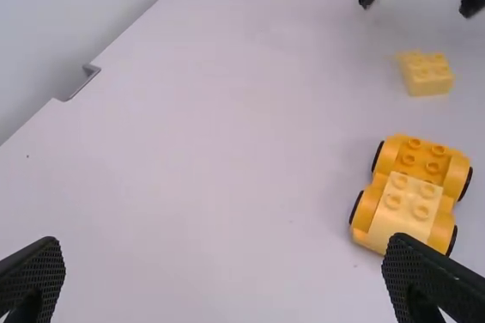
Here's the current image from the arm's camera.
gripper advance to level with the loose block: 21.7 centimetres
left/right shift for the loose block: right: 18.0 centimetres
